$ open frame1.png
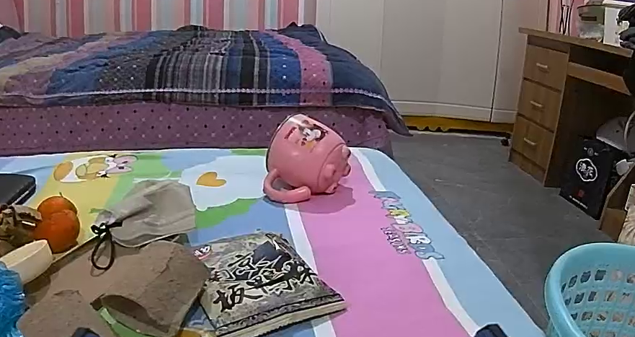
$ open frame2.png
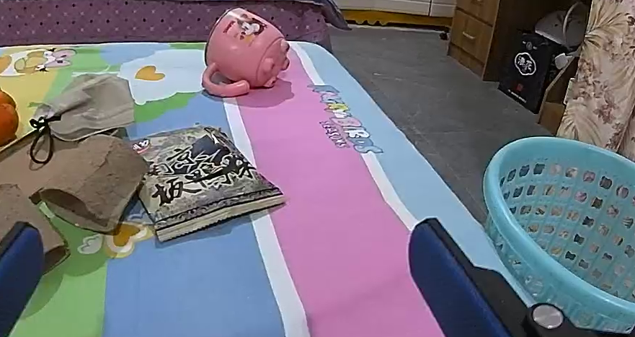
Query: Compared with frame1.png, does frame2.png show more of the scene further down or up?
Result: down
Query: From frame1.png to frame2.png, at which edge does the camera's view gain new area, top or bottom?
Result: bottom
